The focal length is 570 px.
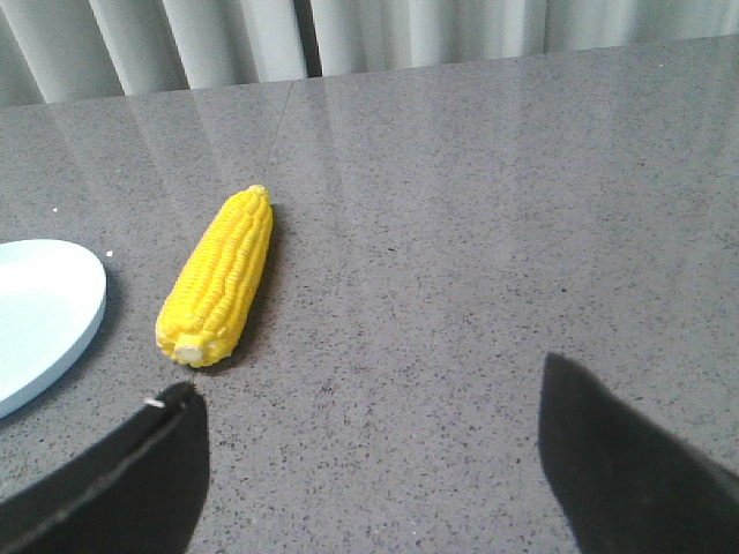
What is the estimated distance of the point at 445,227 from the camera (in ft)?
1.451

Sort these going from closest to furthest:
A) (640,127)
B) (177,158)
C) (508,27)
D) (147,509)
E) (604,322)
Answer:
(147,509), (604,322), (640,127), (177,158), (508,27)

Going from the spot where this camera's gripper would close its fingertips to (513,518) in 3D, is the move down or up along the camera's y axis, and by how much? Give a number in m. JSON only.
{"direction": "down", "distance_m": 0.086}

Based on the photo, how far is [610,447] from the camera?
8.8cm

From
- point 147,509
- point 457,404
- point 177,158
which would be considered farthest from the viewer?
point 177,158

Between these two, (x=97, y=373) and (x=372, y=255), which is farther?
(x=372, y=255)

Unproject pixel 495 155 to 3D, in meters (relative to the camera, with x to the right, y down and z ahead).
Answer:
(0.118, -0.099, 0.518)

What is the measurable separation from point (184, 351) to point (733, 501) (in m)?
0.305

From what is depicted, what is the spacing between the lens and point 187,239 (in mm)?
470

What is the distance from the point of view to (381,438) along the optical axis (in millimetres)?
305

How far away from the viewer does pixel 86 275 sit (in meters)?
0.423

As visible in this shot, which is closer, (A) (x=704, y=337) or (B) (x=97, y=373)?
(A) (x=704, y=337)

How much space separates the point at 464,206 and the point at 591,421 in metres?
0.377

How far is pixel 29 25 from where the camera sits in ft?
2.244

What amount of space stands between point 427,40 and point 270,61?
194 mm

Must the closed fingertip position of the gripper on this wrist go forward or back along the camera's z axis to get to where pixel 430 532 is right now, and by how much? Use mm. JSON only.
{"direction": "forward", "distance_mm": 148}

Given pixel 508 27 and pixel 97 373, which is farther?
pixel 508 27

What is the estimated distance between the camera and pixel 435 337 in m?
0.355

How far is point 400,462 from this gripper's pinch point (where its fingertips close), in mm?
190

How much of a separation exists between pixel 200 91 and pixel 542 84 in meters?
0.408

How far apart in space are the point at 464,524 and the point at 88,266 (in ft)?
1.056

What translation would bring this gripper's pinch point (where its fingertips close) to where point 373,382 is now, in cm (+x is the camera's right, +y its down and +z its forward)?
(0.2, 3.8, 21.7)

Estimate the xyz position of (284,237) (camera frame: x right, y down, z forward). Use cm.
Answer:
(-6.5, -2.1, 45.7)

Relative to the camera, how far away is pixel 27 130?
0.678m

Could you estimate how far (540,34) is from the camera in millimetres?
680

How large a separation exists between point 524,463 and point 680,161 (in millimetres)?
322

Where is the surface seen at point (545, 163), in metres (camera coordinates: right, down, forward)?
(0.156, -0.087, 0.496)
